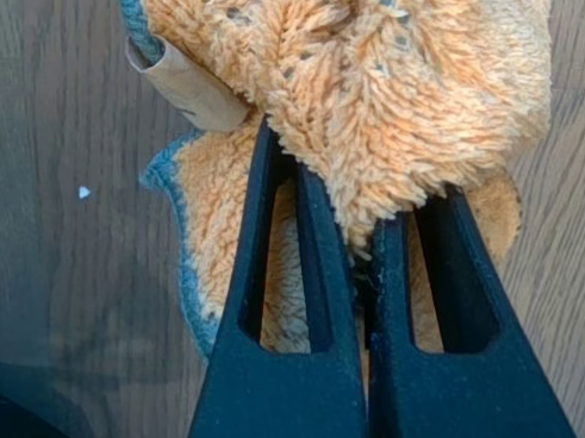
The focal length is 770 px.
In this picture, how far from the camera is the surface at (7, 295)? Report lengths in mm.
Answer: roughly 481 mm
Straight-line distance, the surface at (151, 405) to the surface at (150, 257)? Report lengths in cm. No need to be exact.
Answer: roughly 11 cm
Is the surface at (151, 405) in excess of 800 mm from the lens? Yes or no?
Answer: no
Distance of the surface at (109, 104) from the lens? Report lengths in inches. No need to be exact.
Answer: roughly 17 in
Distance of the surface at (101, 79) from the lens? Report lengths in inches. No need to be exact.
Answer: roughly 16 in
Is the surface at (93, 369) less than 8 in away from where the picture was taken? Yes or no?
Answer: no
